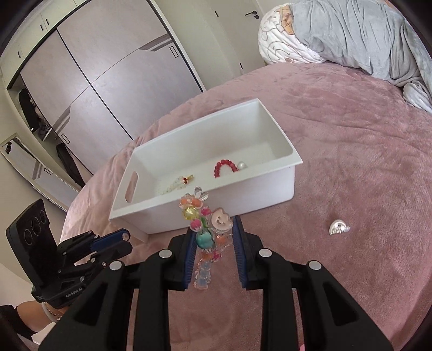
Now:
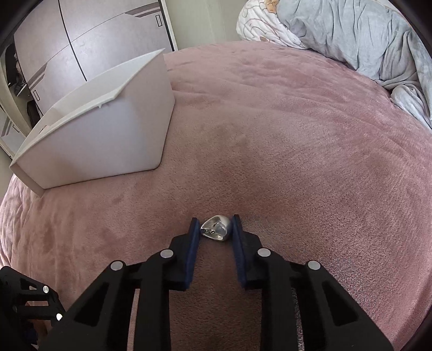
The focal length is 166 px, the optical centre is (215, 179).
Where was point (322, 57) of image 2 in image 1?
[341, 68]
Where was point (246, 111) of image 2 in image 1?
[328, 146]
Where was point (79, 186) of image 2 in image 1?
hidden
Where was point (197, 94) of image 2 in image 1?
hidden
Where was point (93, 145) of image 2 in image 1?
[256, 190]
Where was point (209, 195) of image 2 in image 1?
[339, 207]
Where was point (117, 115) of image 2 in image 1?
[289, 169]
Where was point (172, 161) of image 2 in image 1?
[304, 191]
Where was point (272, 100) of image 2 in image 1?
[337, 133]
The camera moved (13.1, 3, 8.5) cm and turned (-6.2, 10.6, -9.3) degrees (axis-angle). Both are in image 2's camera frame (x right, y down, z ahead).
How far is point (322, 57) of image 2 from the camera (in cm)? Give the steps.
Match in image 1: (341, 68)
Lens distortion: too large to triangulate
Estimated depth ≈ 41.8 cm
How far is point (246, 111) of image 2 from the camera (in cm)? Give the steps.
Match in image 1: (328, 146)
Lens distortion: too large to triangulate
Estimated depth ≈ 20.2 cm
